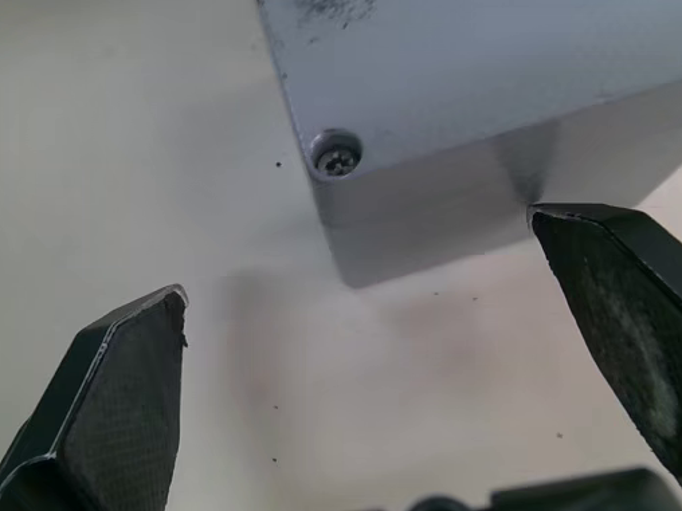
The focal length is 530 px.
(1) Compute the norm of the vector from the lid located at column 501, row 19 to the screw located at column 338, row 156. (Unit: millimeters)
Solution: 30mm
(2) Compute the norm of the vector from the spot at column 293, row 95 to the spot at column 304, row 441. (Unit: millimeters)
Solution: 70mm
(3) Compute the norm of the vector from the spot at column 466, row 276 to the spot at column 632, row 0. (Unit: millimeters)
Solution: 61mm
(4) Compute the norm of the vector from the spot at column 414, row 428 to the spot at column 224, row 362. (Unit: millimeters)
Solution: 41mm
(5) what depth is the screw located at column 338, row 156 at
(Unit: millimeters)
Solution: 70mm
